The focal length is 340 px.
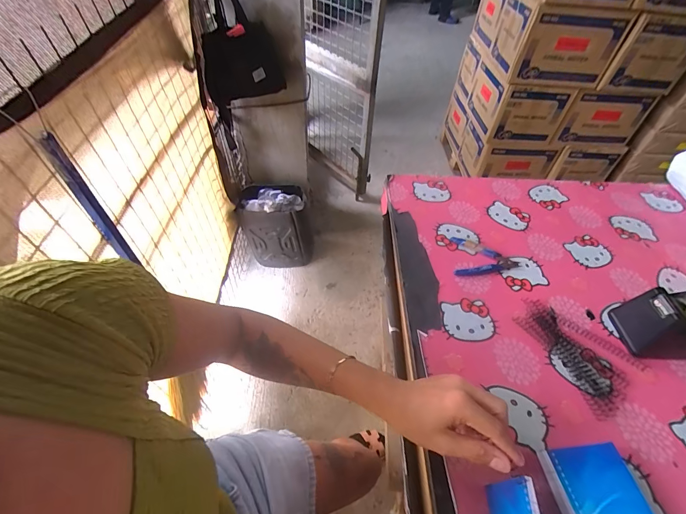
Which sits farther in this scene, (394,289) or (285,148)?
(285,148)

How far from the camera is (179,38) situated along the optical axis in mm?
964

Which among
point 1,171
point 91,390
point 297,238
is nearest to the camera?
point 91,390

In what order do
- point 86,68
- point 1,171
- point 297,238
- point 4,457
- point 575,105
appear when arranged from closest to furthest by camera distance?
point 4,457 → point 1,171 → point 86,68 → point 297,238 → point 575,105

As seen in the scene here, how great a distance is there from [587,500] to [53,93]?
88.0cm

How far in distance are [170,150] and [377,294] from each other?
1070 millimetres

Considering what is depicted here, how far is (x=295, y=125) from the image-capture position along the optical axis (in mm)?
1456

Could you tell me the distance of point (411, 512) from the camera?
0.394 m

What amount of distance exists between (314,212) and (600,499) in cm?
180.0

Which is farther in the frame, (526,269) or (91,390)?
(526,269)

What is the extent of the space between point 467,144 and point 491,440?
214.5 cm

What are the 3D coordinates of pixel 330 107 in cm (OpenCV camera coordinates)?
(-7.7, -95.9, 215.4)

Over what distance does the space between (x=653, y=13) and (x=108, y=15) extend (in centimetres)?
206.3

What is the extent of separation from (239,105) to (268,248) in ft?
2.028

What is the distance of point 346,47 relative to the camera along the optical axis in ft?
6.032

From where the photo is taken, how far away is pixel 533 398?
0.450 meters

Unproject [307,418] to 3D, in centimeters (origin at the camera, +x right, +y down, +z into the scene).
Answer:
(-13.1, 60.2, 125.6)

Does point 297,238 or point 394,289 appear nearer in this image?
point 394,289

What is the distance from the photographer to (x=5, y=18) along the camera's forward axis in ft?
1.873

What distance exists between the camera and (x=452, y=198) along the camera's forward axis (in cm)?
72.4

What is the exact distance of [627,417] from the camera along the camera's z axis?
43.8 centimetres

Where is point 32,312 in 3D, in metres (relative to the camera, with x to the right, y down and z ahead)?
(-0.172, 0.031, 0.186)

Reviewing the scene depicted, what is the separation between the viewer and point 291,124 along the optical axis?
145.3cm
